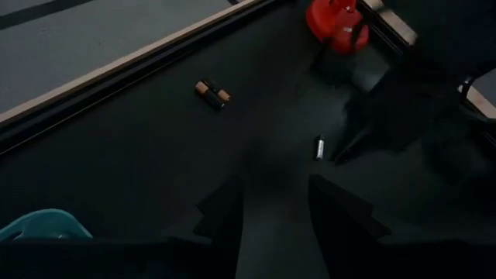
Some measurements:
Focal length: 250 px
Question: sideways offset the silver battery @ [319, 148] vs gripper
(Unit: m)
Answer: Right by 0.102 m.

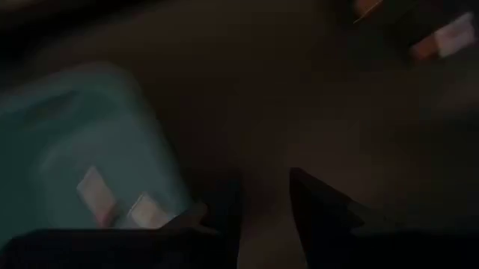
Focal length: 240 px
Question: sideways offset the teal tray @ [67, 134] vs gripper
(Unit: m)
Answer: Left by 0.138 m.

